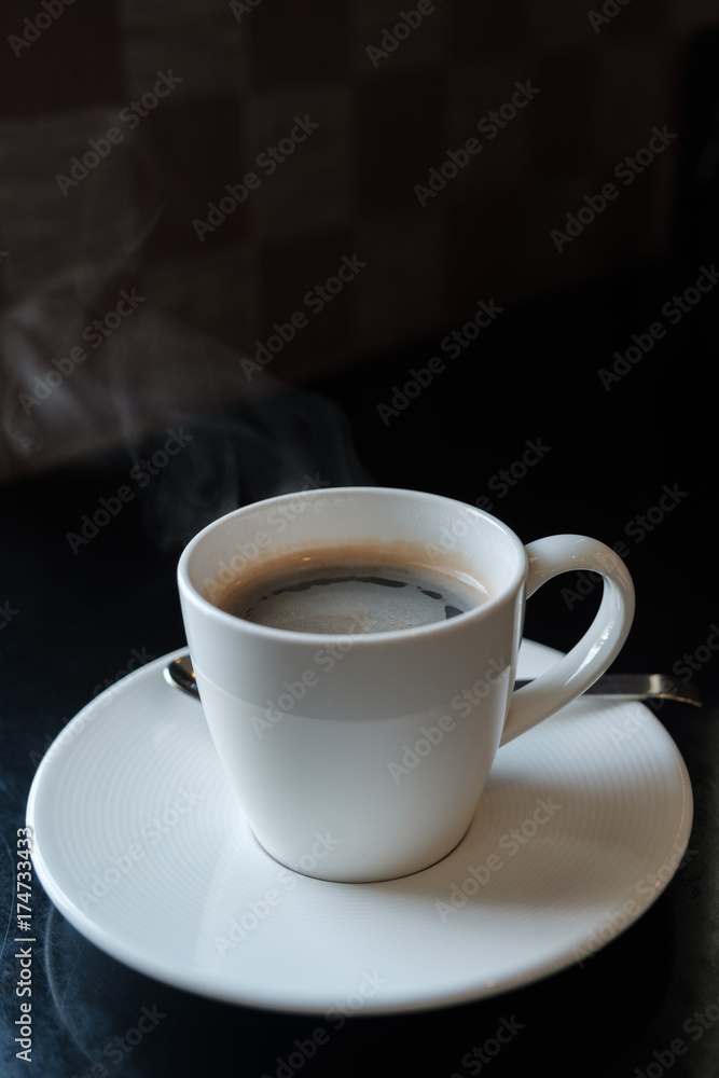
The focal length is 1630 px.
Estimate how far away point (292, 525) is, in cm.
41.2
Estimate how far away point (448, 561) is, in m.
0.418
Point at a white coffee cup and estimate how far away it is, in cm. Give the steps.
Location: (378, 694)
Endpoints: (230, 778), (592, 539)
Size in the image = sqrt((592 - 230)**2 + (778 - 539)**2) = 434 px
True size ~ 9.6 cm
Distance from the camera = focal length * true size / size in the image = 1630 * 9.6 / 434 = 36.1 cm
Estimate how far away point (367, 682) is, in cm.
34.3
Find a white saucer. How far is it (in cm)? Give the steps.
Location: (351, 933)
Endpoints: (39, 862), (680, 857)
Size in the image = sqrt((680 - 39)**2 + (862 - 857)**2) = 641 px
True size ~ 14.2 cm
Distance from the camera = focal length * true size / size in the image = 1630 * 14.2 / 641 = 36.1 cm
